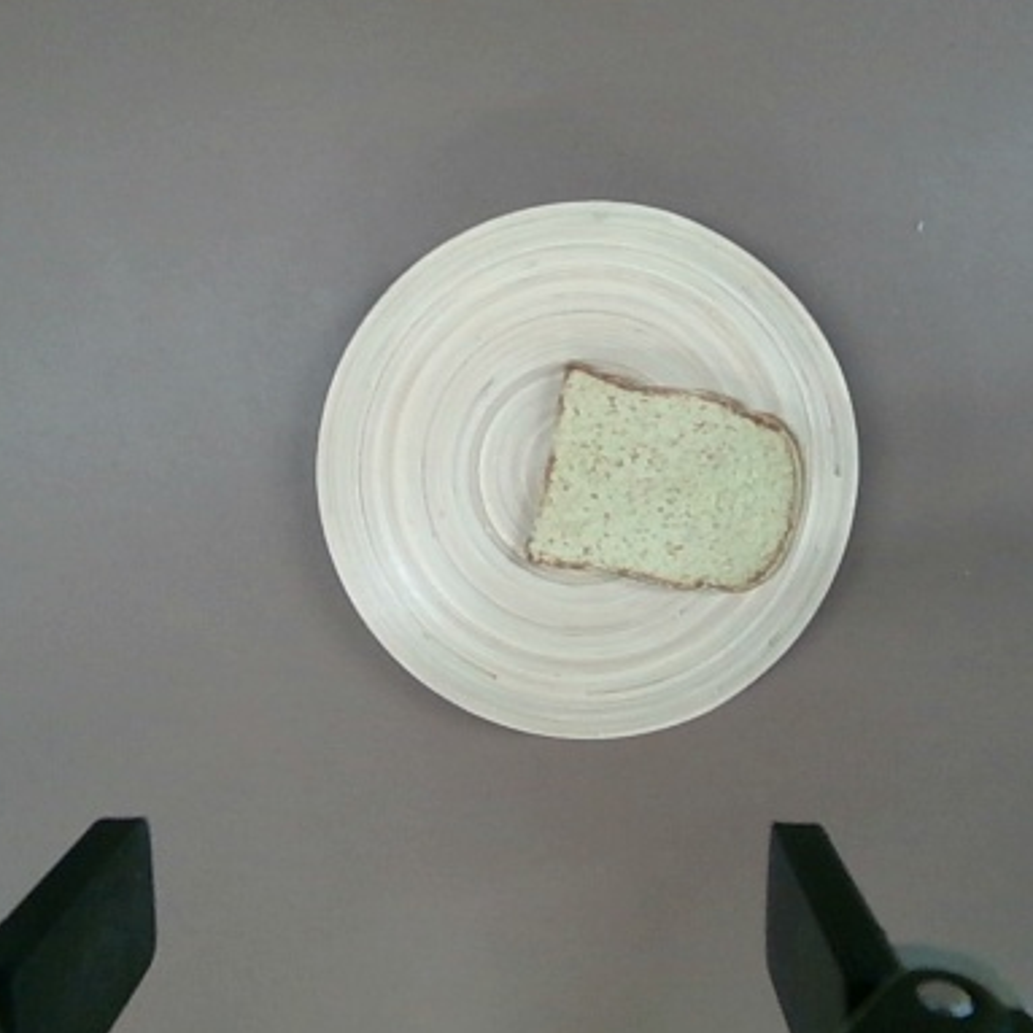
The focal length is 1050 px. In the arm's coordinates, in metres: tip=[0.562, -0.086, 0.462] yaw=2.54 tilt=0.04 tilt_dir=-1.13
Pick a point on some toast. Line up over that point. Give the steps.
Toast: at (662, 484)
Spot straight below the gripper: (539, 546)
Gap right in the image ≈ 0.069 m
Gap up in the image ≈ 0.035 m
Image right, in the arm's axes = (cos(yaw), sin(yaw)) = (cos(2.54), sin(2.54)) = (-0.824, 0.566)
Image up, in the arm's axes = (-sin(yaw), cos(yaw)) = (-0.566, -0.824)
Move = gap right * image right + gap up * image up = 0.069 * (-0.824, 0.566) + 0.035 * (-0.566, -0.824) = (-0.077, 0.010) m
Target = tip + move = (0.562, -0.086) + (-0.077, 0.010) = (0.485, -0.076) m
Distance to move = sqrt((-0.077)^2 + 0.010^2) = 0.078 m
Lined up before the move (within 0.02 m)? 0.078 >= 0.02, so no
